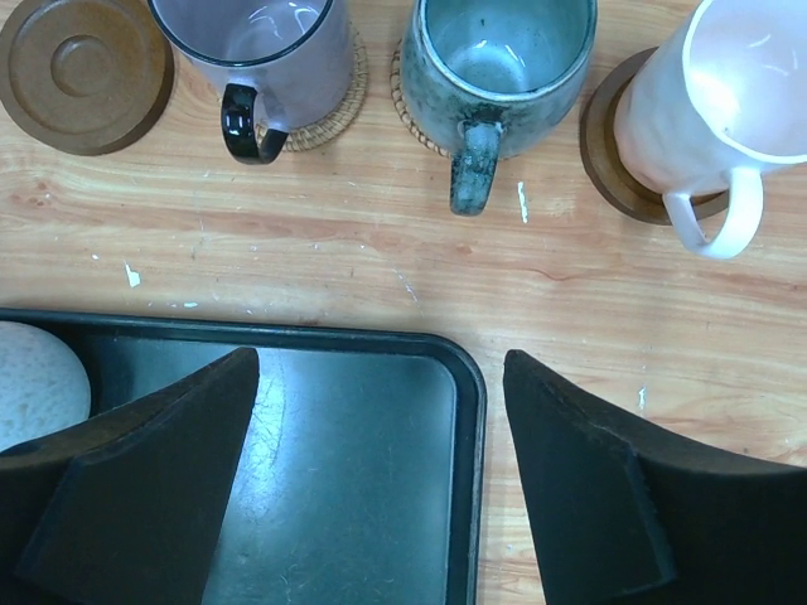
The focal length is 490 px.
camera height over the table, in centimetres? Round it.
Roughly 31 cm.
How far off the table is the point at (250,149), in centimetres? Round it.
Roughly 8 cm.
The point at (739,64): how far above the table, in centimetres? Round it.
Roughly 5 cm.
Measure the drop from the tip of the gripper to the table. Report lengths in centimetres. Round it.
Roughly 16 cm.
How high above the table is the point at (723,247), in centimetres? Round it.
Roughly 8 cm.
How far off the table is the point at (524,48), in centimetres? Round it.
Roughly 2 cm.
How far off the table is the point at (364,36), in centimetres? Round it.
Roughly 0 cm.
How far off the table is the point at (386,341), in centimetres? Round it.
Roughly 2 cm.
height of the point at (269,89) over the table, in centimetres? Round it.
Roughly 7 cm.
